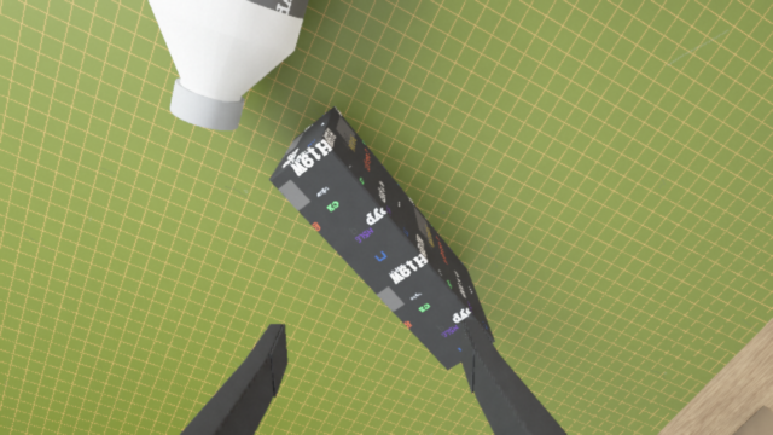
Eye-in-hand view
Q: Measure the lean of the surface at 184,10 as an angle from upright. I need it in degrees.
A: 75°
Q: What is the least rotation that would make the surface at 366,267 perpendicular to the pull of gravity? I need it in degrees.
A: 0°
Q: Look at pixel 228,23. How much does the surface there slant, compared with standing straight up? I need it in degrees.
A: 73°
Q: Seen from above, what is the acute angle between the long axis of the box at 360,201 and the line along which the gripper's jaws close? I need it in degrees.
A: 53°
